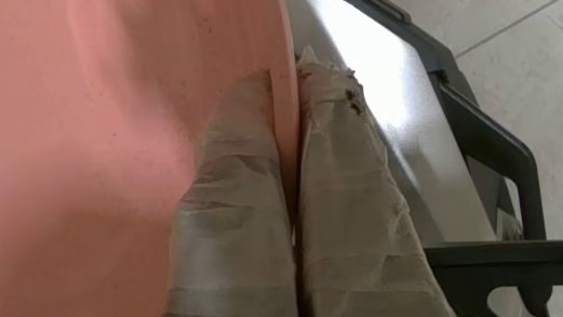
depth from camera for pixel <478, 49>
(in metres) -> 0.792
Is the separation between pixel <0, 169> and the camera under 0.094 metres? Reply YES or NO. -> NO
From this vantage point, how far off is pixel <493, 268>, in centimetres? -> 25.0
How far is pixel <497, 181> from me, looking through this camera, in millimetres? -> 633
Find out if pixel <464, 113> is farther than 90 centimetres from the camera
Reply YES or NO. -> NO
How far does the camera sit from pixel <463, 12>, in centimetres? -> 78.5
